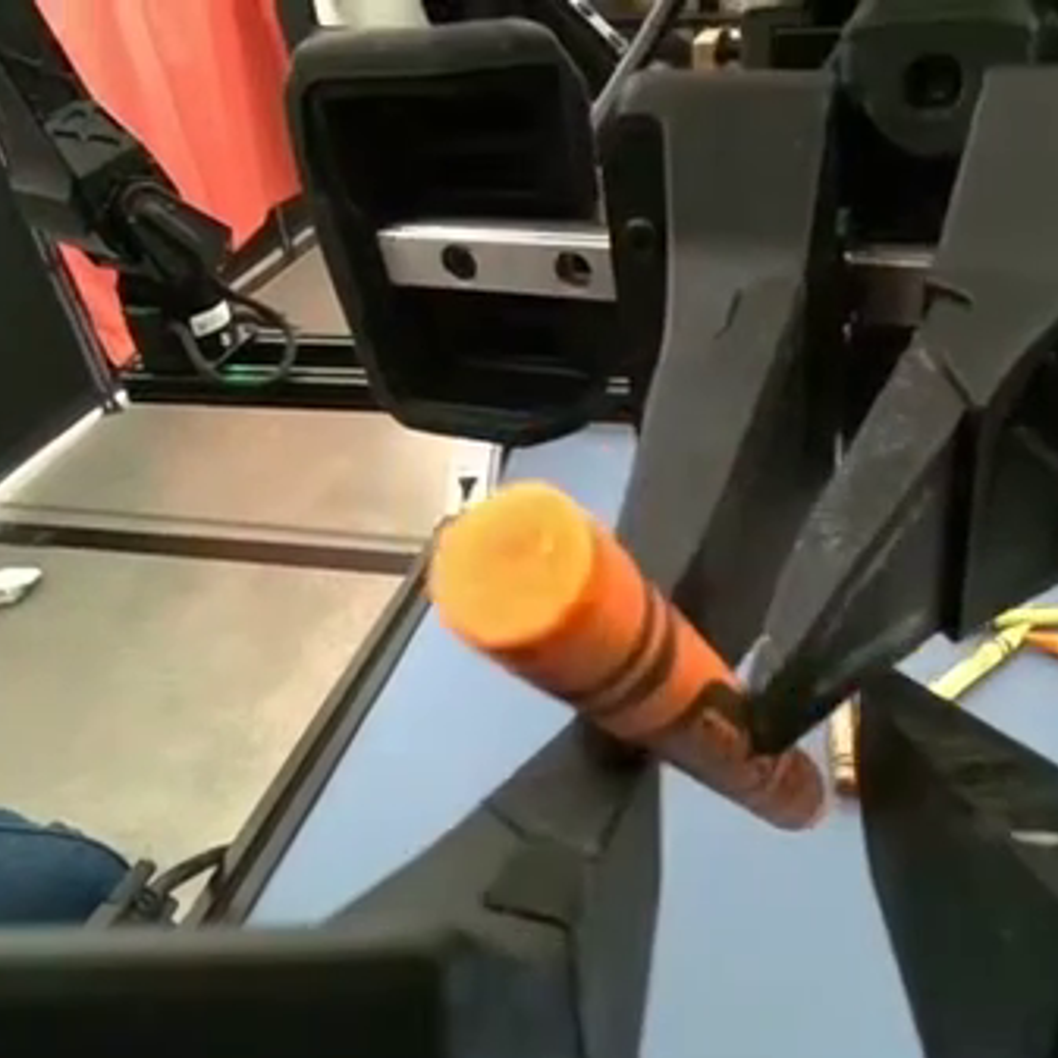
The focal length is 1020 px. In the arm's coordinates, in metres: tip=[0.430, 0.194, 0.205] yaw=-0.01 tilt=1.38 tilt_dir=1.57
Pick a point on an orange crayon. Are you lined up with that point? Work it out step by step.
Orange crayon: pixel (544, 598)
Where the gripper would land if lowered straight down: (748, 732)
Error right in the picture ≈ -0.014 m
Error up in the picture ≈ -0.038 m, ignoring height (the point only appears above the landing spot because of the viewpoint)
Picture right, in the arm's axes = (cos(yaw), sin(yaw)) = (cos(-0.01), sin(-0.01)) = (1.000, -0.010)
Picture up, in the arm's axes = (-sin(yaw), cos(yaw)) = (0.010, 1.000)
Move = error right * picture right + error up * picture up = -0.014 * (1.000, -0.010) + (-0.038) * (0.010, 1.000) = (-0.014, -0.038) m
Target = tip + move = (0.430, 0.194) + (-0.014, -0.038) = (0.416, 0.156) m
Length of the move = sqrt((-0.014)^2 + (-0.038)^2) = 0.040 m
Lined up (within 0.02 m)? 0.040 >= 0.02, so no
